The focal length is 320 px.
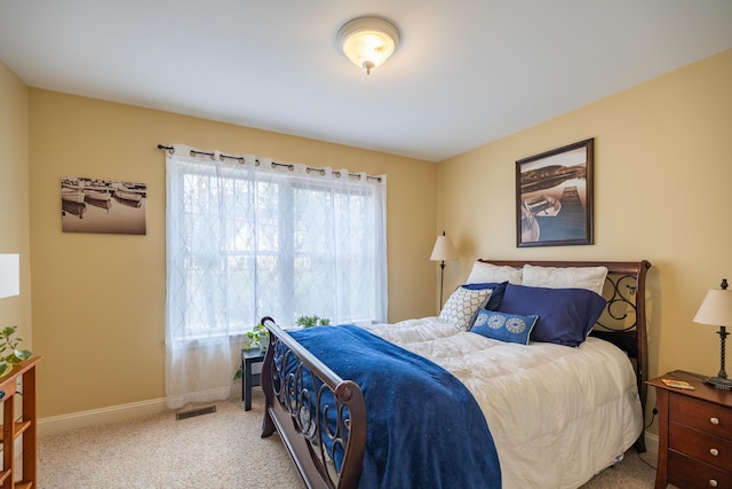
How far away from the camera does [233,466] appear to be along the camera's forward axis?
2018 mm

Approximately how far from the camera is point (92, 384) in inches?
99.4

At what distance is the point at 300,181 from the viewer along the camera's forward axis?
131 inches

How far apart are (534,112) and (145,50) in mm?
2948

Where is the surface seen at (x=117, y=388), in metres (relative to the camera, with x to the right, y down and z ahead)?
(-1.99, 1.16, 2.60)

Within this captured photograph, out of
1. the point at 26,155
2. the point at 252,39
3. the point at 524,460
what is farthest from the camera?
the point at 26,155

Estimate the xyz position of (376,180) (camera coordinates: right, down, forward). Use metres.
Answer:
(0.13, -0.74, 3.75)

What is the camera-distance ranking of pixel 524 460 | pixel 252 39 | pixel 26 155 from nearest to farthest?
pixel 524 460, pixel 252 39, pixel 26 155

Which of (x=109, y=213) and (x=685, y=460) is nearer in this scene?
(x=685, y=460)

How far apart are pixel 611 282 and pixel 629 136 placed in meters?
1.09

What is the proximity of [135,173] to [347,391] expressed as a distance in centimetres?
268

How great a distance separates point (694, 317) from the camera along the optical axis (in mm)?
1864

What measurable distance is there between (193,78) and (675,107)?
3.32 metres

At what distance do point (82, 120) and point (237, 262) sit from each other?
1599mm

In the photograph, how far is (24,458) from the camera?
167 cm

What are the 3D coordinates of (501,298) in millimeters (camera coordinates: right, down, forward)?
(1121, 445, 2684)

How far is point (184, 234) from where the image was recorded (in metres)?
2.81

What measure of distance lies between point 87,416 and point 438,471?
279cm

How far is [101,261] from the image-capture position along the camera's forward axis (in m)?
2.58

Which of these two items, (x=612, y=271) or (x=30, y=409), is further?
(x=612, y=271)

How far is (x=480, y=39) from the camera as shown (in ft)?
6.18

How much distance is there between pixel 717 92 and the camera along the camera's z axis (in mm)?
2008

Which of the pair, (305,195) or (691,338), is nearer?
(691,338)
